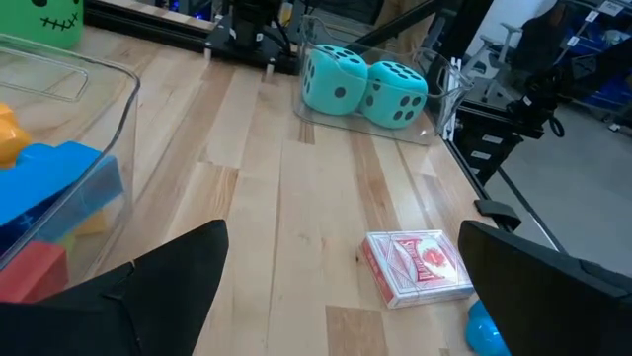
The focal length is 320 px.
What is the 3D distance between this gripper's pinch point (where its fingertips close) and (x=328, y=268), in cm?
17.8

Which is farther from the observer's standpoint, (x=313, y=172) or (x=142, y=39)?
(x=142, y=39)

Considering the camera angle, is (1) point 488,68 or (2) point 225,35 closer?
(2) point 225,35

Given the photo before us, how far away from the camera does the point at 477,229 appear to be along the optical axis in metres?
0.097

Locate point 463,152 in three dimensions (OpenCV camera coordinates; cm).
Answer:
(31.8, -6.2, 69.6)

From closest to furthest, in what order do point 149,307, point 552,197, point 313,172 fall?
point 149,307 → point 313,172 → point 552,197

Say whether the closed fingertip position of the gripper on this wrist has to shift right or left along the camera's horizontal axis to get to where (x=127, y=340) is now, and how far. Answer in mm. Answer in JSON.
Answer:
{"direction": "left", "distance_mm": 46}

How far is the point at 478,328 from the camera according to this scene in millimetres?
248

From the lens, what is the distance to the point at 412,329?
25.4 centimetres

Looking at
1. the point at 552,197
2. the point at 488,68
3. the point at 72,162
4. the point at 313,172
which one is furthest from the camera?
the point at 488,68

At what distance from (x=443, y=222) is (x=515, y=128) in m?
0.430

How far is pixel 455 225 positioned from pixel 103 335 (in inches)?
14.86

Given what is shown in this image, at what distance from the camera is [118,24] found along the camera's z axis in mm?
526

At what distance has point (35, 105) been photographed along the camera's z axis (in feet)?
1.081

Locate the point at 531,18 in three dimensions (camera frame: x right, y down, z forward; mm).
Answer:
(2213, -1688, 3276)

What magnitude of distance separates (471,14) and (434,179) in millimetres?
311

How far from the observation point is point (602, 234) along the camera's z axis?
2135 millimetres

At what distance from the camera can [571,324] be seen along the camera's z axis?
0.066 meters

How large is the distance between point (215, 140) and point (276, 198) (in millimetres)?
111

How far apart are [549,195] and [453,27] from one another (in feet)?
7.820

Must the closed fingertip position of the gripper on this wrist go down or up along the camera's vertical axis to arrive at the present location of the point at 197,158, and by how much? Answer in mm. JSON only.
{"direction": "up", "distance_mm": 43}

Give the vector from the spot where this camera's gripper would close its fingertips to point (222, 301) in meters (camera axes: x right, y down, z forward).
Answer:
(-0.079, 0.067, 0.120)

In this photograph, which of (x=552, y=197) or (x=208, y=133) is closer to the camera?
(x=208, y=133)

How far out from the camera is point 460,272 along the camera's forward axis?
0.947 ft

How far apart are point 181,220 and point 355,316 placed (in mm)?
166

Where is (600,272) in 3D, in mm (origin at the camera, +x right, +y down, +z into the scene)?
(61, 20, 68)

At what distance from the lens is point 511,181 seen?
2.353 m
